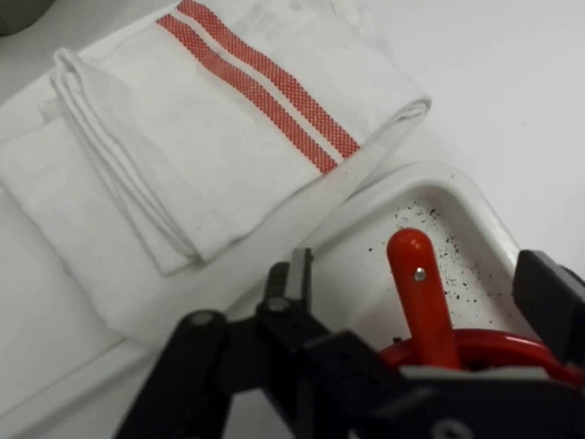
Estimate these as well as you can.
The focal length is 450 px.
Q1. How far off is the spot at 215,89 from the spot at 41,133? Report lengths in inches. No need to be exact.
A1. Approximately 4in

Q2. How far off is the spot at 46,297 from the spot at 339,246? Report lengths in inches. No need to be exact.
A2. Approximately 7in

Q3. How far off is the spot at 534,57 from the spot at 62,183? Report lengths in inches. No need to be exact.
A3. Approximately 11in

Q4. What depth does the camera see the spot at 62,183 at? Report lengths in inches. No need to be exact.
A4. Approximately 9in

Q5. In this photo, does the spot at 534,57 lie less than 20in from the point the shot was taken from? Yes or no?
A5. Yes

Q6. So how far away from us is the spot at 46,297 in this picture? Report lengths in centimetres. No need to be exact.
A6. Approximately 28cm

